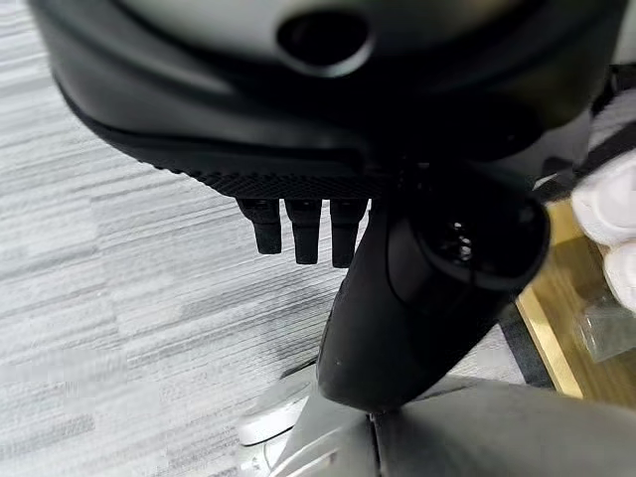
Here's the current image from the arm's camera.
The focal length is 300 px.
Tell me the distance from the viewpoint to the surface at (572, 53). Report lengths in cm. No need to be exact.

4 centimeters

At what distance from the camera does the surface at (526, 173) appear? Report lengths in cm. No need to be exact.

5 centimeters

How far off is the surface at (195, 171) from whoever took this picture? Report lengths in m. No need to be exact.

0.06 meters

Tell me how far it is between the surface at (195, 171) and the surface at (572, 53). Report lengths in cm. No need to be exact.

7 centimeters

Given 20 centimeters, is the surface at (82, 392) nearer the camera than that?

No

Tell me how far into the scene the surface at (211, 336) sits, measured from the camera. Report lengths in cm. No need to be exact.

51 centimeters

